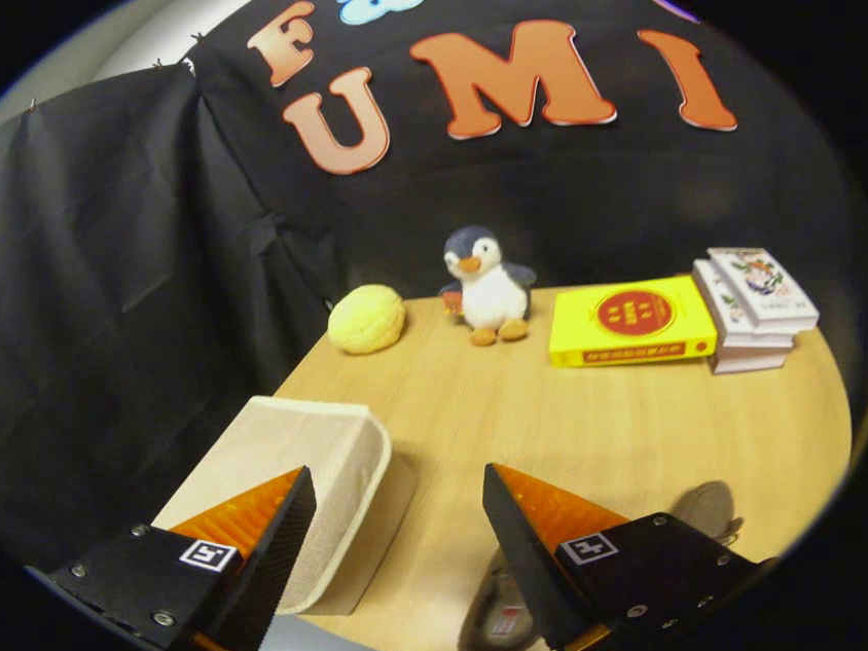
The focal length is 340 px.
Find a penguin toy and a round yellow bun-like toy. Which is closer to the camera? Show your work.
Penguin toy: at (492, 286), depth ~ 57.2 cm
Round yellow bun-like toy: at (368, 314), depth ~ 65.9 cm
Comparison: 57.2 < 65.9
Answer: penguin toy
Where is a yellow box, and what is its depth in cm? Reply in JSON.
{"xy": [628, 322], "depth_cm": 43.1}
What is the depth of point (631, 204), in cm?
50.5
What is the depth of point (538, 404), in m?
0.45
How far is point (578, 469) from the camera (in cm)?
33.6
